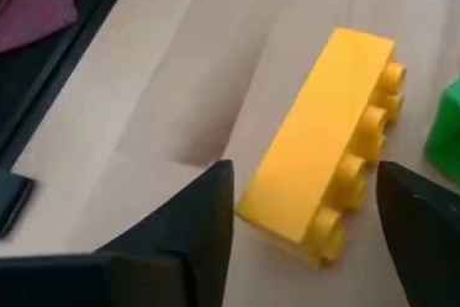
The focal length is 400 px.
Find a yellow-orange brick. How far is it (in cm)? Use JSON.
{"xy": [306, 188], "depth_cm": 9.9}
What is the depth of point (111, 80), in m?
0.181
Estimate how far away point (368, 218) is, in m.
0.123
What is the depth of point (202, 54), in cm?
17.6
